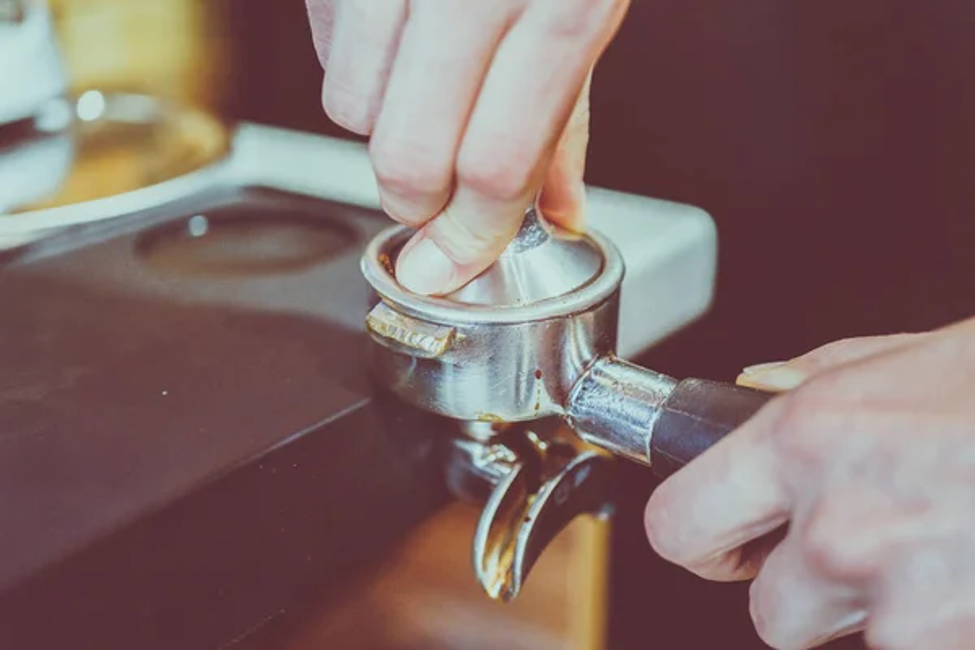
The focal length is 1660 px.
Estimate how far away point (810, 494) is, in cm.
40.0
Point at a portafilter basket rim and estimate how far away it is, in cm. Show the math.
Pixel: (488, 314)
Edge pixels: (368, 281), (615, 291)
Span in the image = sqrt((615 - 368)^2 + (291 - 281)^2) = 247 px
True span ≈ 6.8 cm
Distance = focal length * true span / span in the image = 1660 * 6.8 / 247 = 45.7 cm
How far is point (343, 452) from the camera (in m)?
0.467
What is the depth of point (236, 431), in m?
0.453
